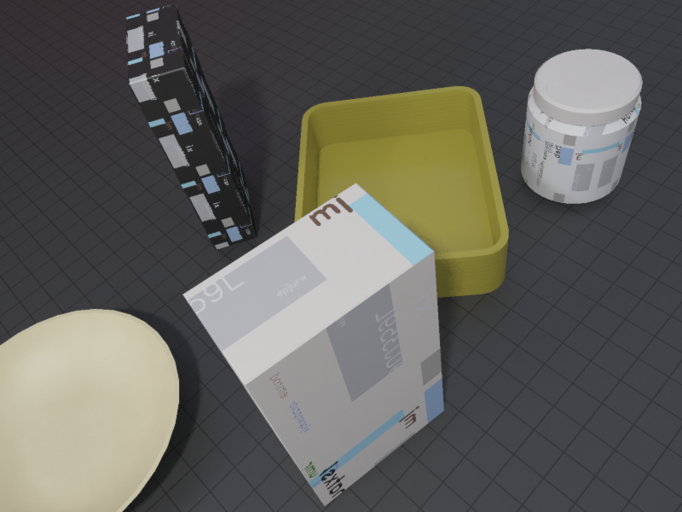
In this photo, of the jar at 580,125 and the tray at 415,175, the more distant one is the tray.
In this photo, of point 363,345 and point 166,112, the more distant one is point 166,112.
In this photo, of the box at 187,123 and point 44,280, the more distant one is point 44,280.
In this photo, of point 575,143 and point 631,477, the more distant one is point 575,143.
